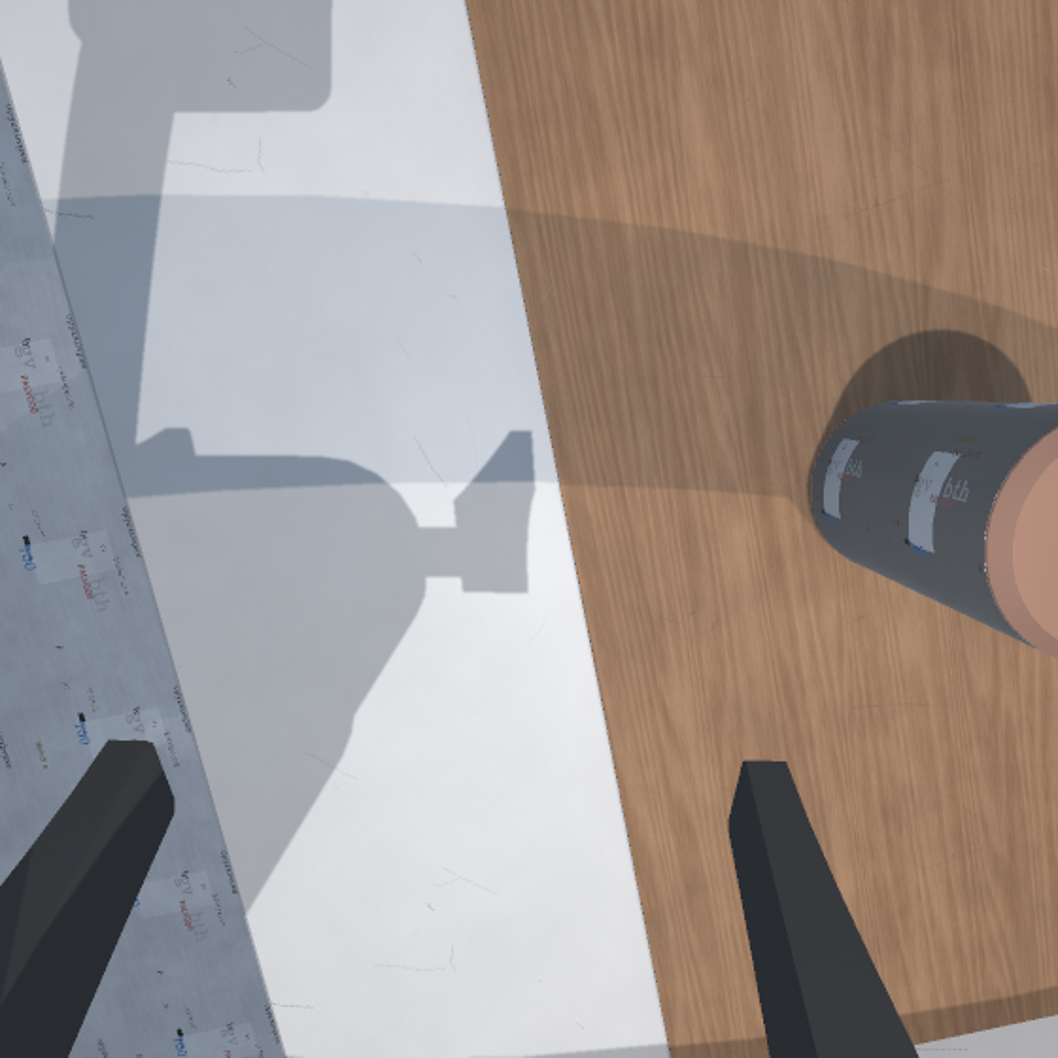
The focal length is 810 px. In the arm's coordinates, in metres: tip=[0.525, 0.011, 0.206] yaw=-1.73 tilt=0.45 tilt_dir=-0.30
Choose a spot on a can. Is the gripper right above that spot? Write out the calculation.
Can: at (951, 507)
Where the gripper would land: (476, 534)
Gap right in the picture ≈ 0.129 m
Gap up in the picture ≈ 0.028 m
Picture right, in the arm's axes = (cos(yaw), sin(yaw)) = (cos(-1.73), sin(-1.73)) = (-0.159, -0.987)
Picture up, in the arm's axes = (-sin(yaw), cos(yaw)) = (0.987, -0.159)
Move = gap right * picture right + gap up * picture up = 0.129 * (-0.159, -0.987) + 0.028 * (0.987, -0.159) = (0.007, -0.132) m
New position = tip + move = (0.525, 0.011) + (0.007, -0.132) = (0.532, -0.121) m
Distance to move = sqrt(0.007^2 + (-0.132)^2) = 0.132 m
Lined up (within 0.02 m)? 0.132 >= 0.02, so no
